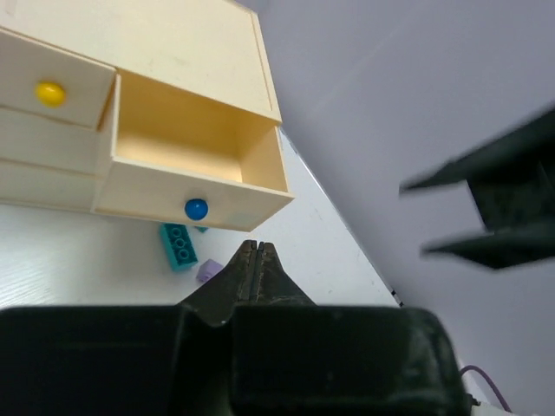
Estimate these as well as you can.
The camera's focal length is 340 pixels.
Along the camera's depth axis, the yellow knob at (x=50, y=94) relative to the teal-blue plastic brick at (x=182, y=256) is closer.
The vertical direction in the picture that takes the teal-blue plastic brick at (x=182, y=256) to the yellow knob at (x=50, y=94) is up.
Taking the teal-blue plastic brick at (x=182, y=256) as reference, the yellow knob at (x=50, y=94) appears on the left side in the photo.
